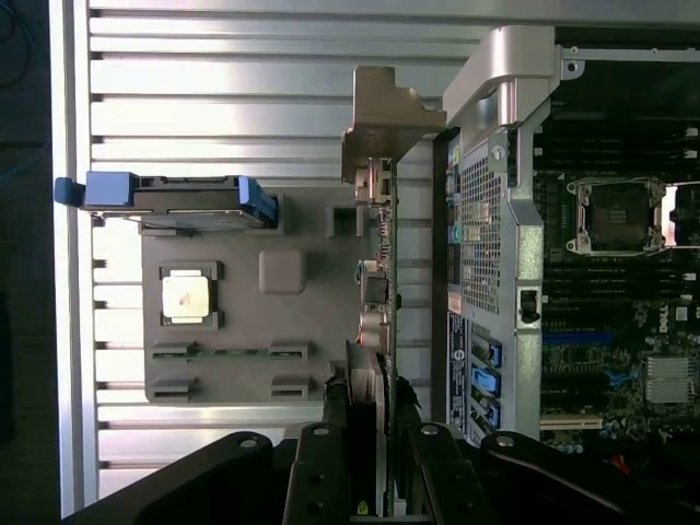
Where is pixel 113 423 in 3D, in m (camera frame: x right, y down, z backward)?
(-0.234, 0.155, -0.423)

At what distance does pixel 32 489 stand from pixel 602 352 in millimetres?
1797

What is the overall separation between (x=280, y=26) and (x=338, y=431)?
41.7 cm

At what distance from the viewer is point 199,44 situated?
1.357 ft

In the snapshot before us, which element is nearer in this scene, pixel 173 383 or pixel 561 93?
pixel 561 93

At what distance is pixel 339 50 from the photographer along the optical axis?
16.44 inches

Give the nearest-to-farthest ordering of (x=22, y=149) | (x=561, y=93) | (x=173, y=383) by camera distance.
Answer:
(x=561, y=93) < (x=173, y=383) < (x=22, y=149)

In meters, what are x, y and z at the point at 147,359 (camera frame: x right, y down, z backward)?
(-0.192, 0.087, -0.408)

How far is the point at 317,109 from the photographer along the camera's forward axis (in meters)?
0.419

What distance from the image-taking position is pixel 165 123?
41.5 centimetres

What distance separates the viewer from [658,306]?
16.38 inches

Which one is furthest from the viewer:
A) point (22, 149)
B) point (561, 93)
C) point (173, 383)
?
point (22, 149)

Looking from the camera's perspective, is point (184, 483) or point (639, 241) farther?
point (639, 241)

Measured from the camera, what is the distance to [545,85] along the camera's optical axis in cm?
25.7

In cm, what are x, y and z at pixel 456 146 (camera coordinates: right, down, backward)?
(9.5, -10.7, -37.9)

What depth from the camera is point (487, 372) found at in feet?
0.972

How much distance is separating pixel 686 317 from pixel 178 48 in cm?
56.0

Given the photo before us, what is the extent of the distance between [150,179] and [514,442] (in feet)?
0.819

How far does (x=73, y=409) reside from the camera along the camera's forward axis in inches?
16.54

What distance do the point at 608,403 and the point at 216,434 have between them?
15.22 inches

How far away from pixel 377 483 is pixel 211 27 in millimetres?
436

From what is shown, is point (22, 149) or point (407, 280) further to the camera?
point (22, 149)

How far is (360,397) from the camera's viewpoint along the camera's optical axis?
0.139 metres
